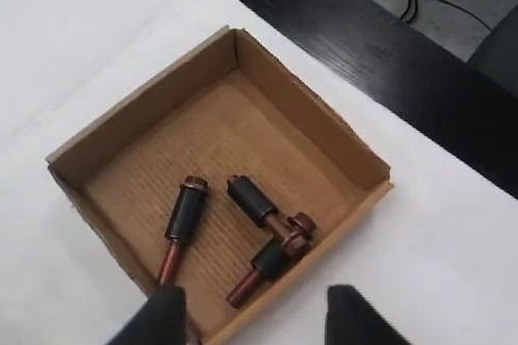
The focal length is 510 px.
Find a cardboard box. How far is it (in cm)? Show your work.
Pixel: (143, 109)
Opposite edges: (119, 265), (314, 94)
Size in the image = √((314 - 119)² + (265 - 94)²) = 259 px
True size ≈ 16.1 cm
Distance from the camera = focal length · true size / size in the image = 510 · 16.1 / 259 = 31.7 cm
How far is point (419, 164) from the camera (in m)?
0.359
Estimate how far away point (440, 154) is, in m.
0.362
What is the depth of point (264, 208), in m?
0.323
